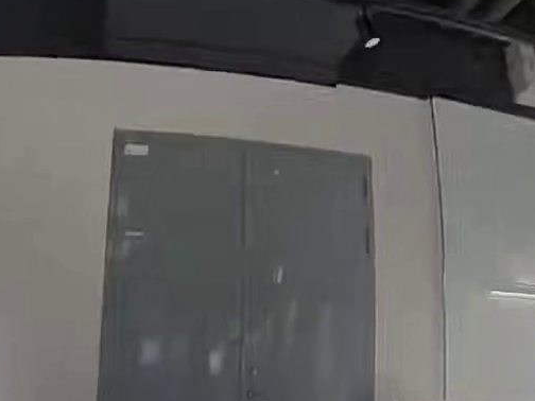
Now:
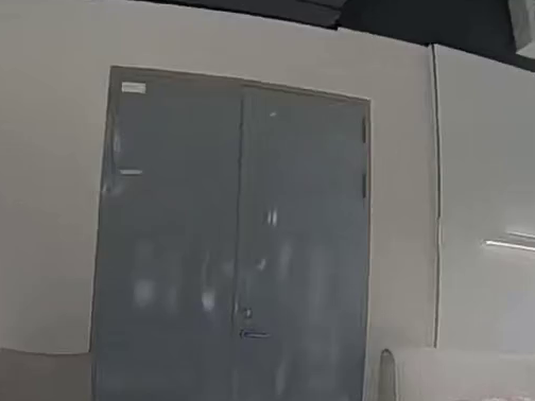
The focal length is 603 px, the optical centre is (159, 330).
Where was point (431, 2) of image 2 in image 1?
[428, 55]
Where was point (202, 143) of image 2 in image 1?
[205, 204]
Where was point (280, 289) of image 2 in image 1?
[287, 347]
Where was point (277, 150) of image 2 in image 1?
[280, 208]
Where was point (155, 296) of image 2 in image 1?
[162, 356]
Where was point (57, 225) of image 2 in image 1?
[63, 287]
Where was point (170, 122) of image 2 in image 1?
[174, 183]
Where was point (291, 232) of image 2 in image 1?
[296, 290]
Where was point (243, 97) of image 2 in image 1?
[245, 156]
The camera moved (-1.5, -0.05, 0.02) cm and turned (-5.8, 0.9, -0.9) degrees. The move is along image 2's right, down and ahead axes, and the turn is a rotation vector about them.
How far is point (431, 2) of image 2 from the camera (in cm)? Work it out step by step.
Match in image 1: (428, 55)
Lens distortion: too large to triangulate
Depth ≈ 320.3 cm
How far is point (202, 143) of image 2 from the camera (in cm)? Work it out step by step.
Match in image 1: (205, 204)
Lens distortion: too large to triangulate
Depth ≈ 303.0 cm
